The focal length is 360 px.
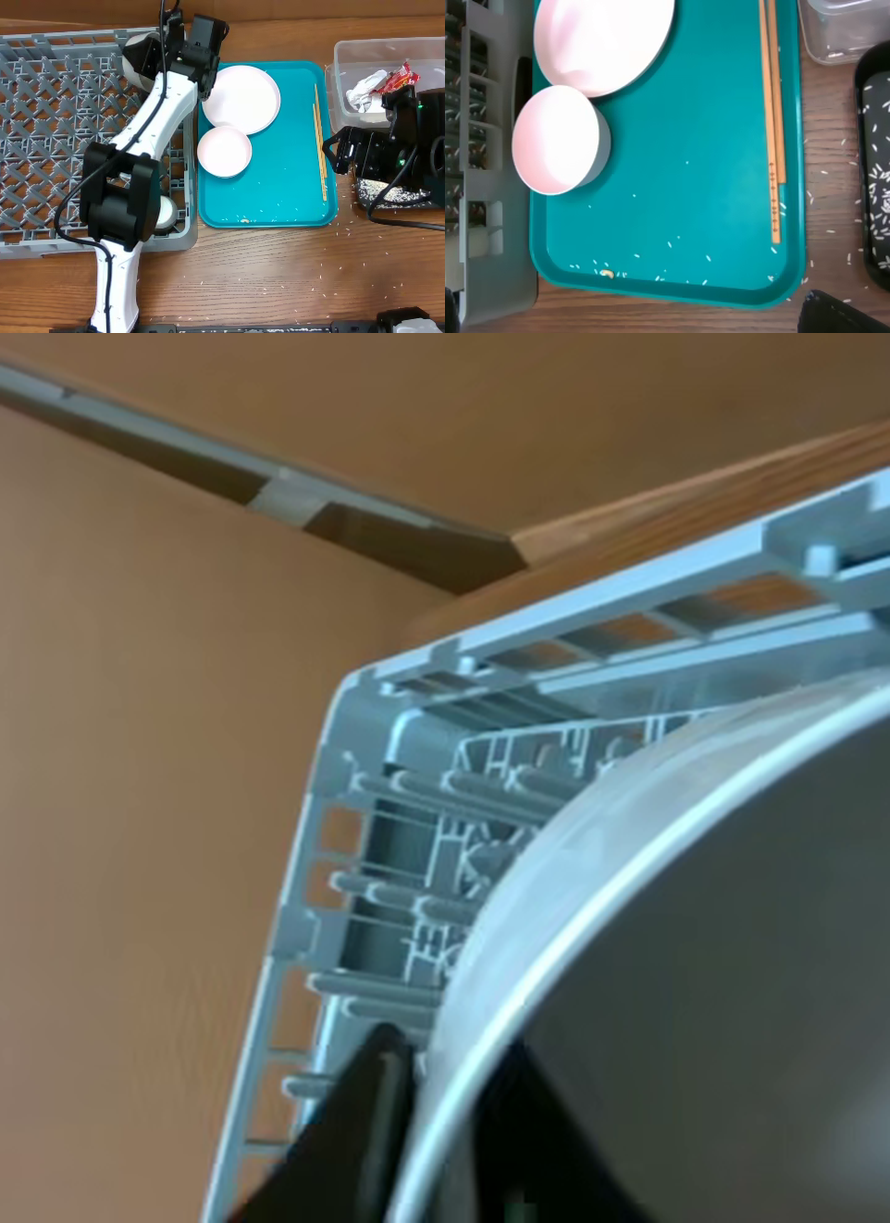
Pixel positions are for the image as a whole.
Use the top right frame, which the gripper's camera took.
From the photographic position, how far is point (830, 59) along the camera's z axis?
33.0 centimetres

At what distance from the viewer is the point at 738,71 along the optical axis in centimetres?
36.2

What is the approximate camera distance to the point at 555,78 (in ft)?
1.395

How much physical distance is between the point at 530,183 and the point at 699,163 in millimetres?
185

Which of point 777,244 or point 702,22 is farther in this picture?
point 702,22

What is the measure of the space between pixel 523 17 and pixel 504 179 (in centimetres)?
21.4

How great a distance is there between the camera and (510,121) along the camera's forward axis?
412mm

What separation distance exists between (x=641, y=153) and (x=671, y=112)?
0.177 ft

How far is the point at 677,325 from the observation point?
1.193 ft

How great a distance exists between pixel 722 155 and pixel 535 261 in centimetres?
24.9

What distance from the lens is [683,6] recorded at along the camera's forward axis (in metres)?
0.389

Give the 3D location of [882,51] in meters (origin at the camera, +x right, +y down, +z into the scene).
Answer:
(0.163, -0.088, 0.295)

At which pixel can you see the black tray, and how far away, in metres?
[878, 145], 0.315 metres

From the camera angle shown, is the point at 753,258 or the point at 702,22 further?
the point at 702,22

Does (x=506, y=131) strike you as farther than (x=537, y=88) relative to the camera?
No

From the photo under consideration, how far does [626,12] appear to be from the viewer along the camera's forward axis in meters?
0.411

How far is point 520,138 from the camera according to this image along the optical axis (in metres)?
0.398

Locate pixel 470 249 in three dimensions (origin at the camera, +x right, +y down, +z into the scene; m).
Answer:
(-0.204, 0.087, 0.349)
